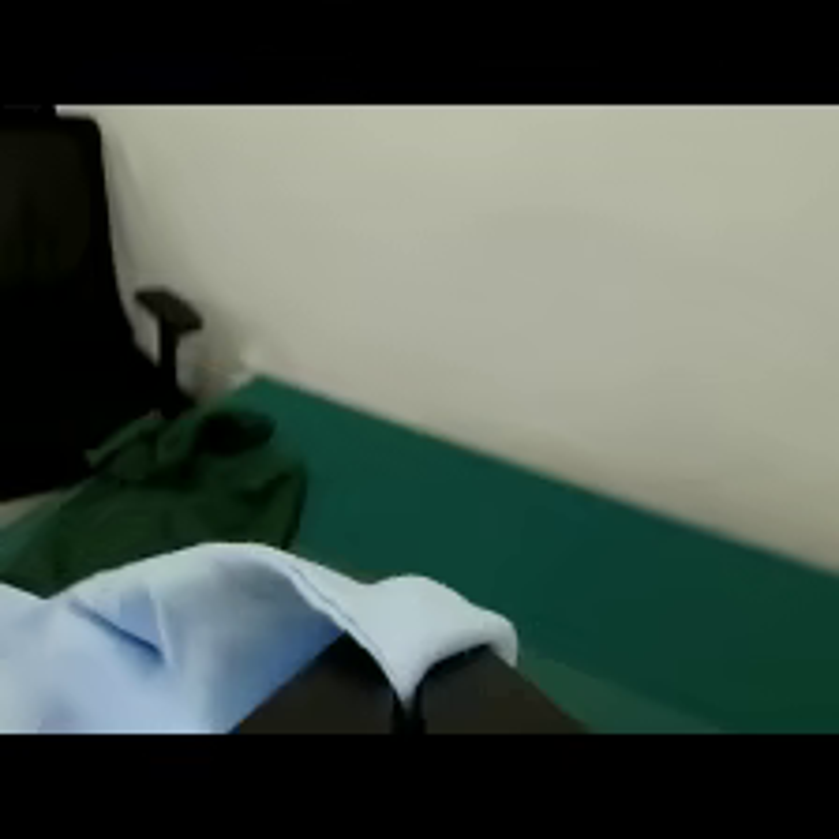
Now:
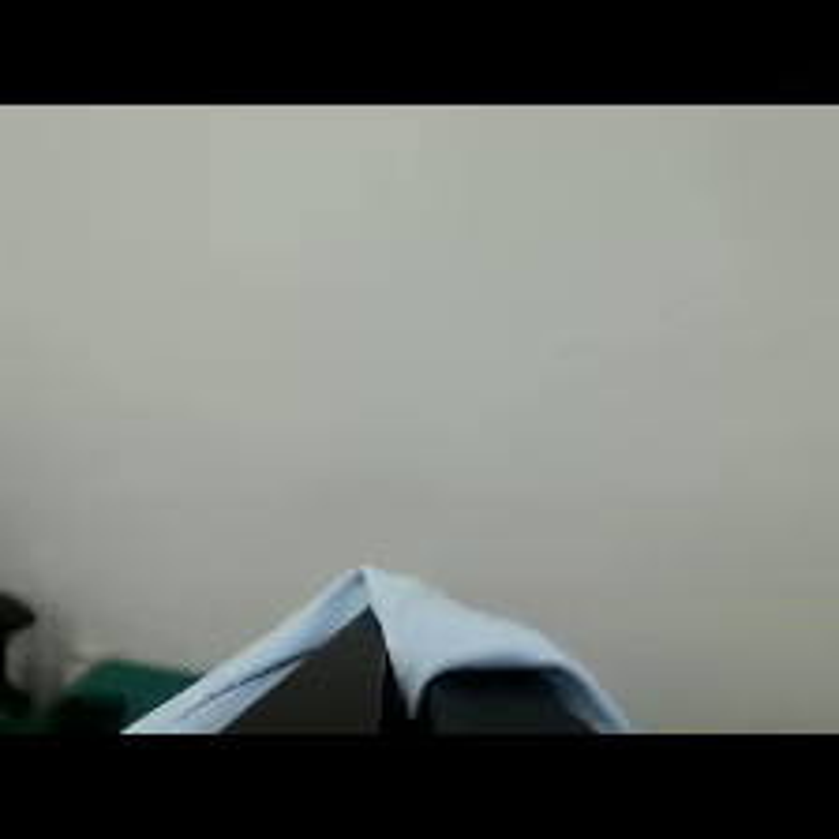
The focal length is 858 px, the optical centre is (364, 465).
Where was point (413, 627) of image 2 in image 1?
on the gripper
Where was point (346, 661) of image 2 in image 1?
on the gripper
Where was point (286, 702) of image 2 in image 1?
on the gripper
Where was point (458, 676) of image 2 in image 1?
on the gripper
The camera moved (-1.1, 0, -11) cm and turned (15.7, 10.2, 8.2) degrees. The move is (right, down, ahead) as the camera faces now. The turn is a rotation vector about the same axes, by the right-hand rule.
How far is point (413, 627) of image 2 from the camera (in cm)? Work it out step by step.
In image 1: it moves with the camera, so can't triangulate
Estimated depth ≈ 13.9 cm
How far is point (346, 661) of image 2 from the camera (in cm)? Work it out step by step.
In image 1: it moves with the camera, so can't triangulate
Estimated depth ≈ 12.5 cm
